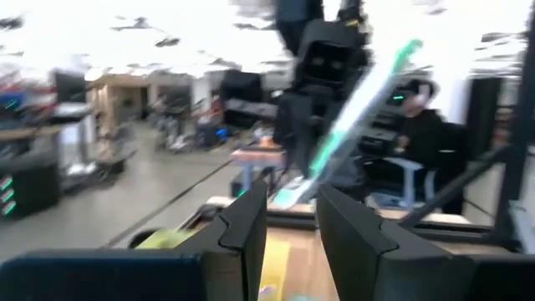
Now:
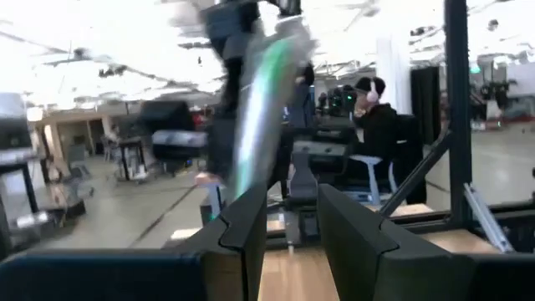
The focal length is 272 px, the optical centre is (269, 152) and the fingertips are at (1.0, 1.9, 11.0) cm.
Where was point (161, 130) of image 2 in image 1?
[235, 98]
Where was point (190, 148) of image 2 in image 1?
[256, 117]
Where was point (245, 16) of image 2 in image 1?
[312, 1]
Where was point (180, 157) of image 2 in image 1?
[243, 125]
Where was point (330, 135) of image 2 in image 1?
[382, 121]
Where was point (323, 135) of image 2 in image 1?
[377, 121]
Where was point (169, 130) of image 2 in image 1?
[241, 98]
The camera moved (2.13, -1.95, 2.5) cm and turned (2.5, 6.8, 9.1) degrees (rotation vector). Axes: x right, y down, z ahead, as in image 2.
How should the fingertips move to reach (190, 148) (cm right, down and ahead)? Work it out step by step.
Match in image 1: (256, 117)
Lens distortion: small
With the camera's turn undone = (256, 117) rotated by (-2.5, -6.8, -9.1) degrees = (219, 134)
Shift in x = 219 - 190 = 29 px
Pixels from centre = 219 - 269 = -50 px
Depth = (focal length * move right - pixels from centre * move ahead) / shift = (272 * 2.13 - (-50) * 2.5) / 29 = (579.36 - (-125)) / 29 = 704.36 / 29 = 24.3 cm
Right of the camera = (x - centre x) * depth / focal length = (190 - 269) * 24.3 / 272 = -7.1 cm
Down from the camera = (y - centre y) * depth / focal length = (148 - 152) * 24.3 / 272 = -0.4 cm
From the fingertips = (right, down, depth) - fingertips = (-7.1, -0.4, 24.3) - (1.0, 1.9, 11.0) = (-8.1, -2.3, 13.3) cm
Between the fingers? no
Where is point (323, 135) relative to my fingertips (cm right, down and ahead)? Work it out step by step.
Match in image 1: (377, 121)
Lens distortion: small, but the parallax is too slight for a reliable depth
Estimated depth ~ 24.3 cm
Right of the camera = (x - centre x) * depth / focal length = (323 - 269) * 24.3 / 272 = 4.8 cm
Down from the camera = (y - centre y) * depth / focal length = (135 - 152) * 24.3 / 272 = -1.5 cm
From the fingertips = (right, down, depth) - fingertips = (4.8, -1.5, 24.3) - (1.0, 1.9, 11.0) = (3.8, -3.4, 13.3) cm
Between the fingers? no
